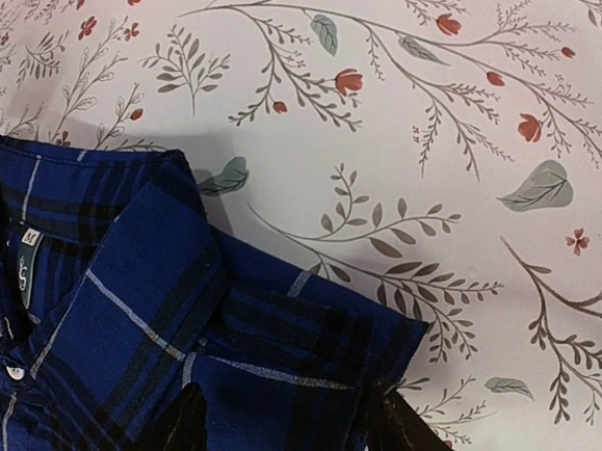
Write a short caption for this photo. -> A dark blue plaid garment lies folded on white fabric with a floral print.
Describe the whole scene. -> A dark blue plaid garment, with pale lines and a collar size tag, lies folded on a light surface. The surface is printed with red flowers, grey-green leaves and thin brown stems. Two dark gripper fingertips show at the bottom edge, over the garment.
fingers to the small white button located at <15, 372> how far
[inches] -> 5.2
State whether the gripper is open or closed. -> It looks open.
